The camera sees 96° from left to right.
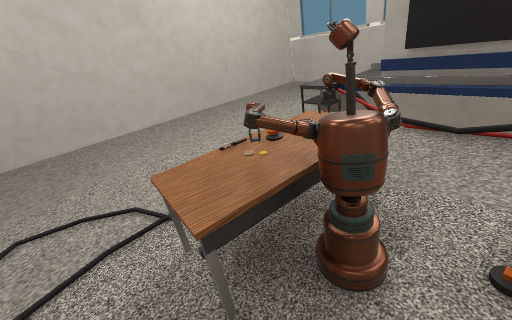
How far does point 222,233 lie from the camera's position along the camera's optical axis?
135.4 centimetres

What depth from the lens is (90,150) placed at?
5.930 meters

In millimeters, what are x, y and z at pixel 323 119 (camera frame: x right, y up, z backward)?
(408, 245, -1406)

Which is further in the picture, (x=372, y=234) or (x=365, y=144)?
(x=372, y=234)

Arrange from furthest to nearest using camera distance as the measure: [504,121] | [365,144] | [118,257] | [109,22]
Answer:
[109,22], [504,121], [118,257], [365,144]

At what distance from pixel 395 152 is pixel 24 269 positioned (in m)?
4.682

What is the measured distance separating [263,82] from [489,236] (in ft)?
27.583

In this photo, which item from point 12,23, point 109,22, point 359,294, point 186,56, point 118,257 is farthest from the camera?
point 186,56

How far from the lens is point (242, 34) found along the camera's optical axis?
818.4 cm

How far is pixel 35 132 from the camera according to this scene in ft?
18.514

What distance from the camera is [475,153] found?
2.964 metres

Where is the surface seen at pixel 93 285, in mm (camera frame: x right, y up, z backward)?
(-1473, -1138, -2107)

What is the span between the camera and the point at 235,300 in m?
1.760

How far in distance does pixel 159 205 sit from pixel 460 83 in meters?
4.821

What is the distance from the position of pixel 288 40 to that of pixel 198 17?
12.705 feet

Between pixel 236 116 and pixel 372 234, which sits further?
pixel 236 116

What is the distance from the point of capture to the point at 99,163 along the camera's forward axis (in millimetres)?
4956

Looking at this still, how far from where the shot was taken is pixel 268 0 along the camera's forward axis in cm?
843.9

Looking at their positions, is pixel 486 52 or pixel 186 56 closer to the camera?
pixel 486 52

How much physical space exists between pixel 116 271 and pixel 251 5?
8.810m

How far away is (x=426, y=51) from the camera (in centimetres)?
381.7

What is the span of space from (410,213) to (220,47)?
7553mm

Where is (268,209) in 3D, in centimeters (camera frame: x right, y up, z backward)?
(8.3, -32.8, -153.8)
